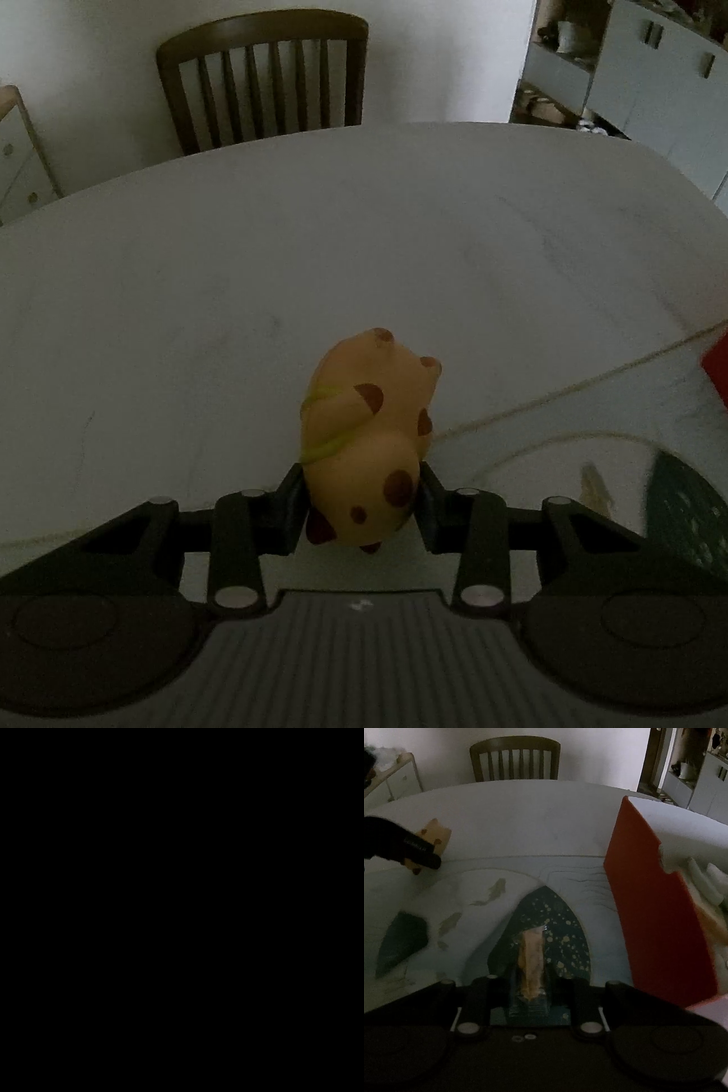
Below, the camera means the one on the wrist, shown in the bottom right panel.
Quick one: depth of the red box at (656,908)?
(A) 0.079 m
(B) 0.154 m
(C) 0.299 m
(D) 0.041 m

(B)

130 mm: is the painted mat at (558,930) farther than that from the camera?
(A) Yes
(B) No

(A)

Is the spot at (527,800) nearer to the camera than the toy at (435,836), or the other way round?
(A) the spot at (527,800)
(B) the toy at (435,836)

(B)

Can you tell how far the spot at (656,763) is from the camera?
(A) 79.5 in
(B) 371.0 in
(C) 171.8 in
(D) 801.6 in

(A)

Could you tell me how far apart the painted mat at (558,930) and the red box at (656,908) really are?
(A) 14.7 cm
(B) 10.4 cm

(B)

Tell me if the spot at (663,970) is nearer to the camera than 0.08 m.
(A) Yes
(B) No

(B)

